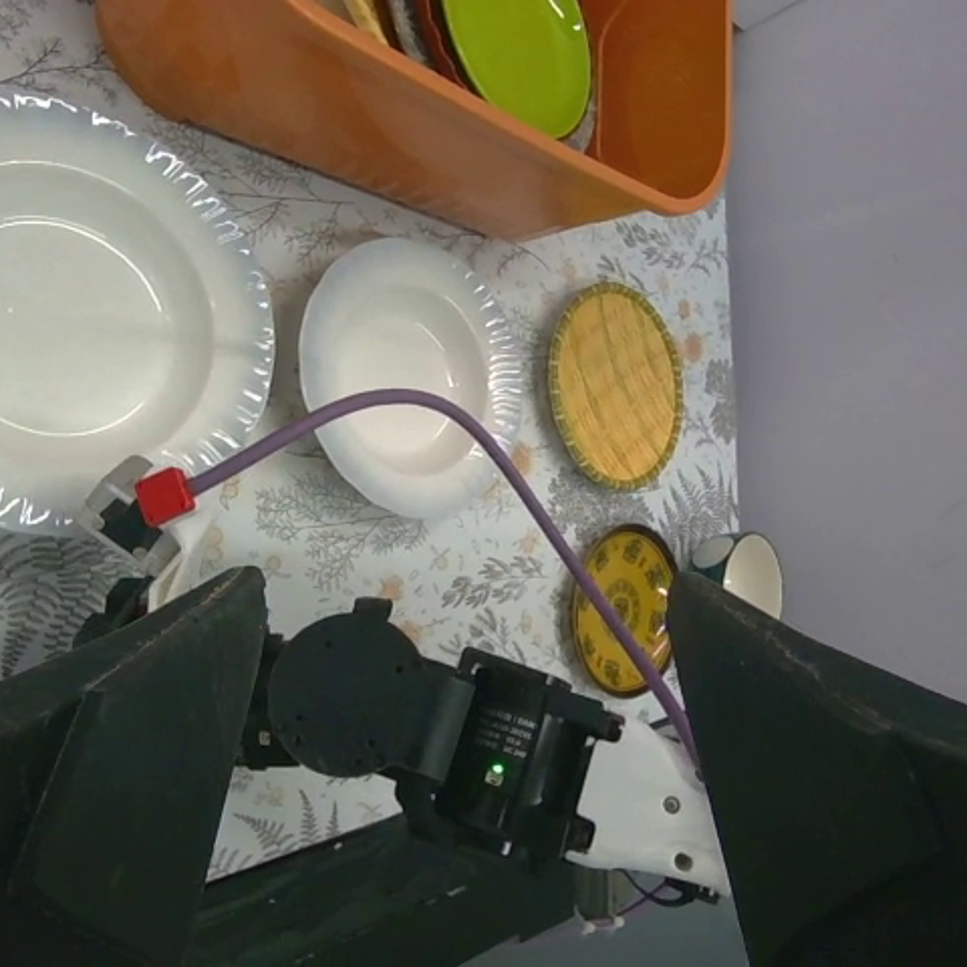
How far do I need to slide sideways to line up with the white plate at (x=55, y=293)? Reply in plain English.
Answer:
The lateral offset of the white plate at (x=55, y=293) from the gripper fingertips is 21.0 cm left.
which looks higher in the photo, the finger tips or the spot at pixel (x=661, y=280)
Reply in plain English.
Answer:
The spot at pixel (x=661, y=280) is higher in the photo.
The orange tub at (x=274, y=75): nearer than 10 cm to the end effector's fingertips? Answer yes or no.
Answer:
No.
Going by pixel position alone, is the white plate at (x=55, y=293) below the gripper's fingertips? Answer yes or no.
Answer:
No.
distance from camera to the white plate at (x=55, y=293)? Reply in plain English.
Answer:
In this image, the depth of the white plate at (x=55, y=293) is roughly 39.5 cm.
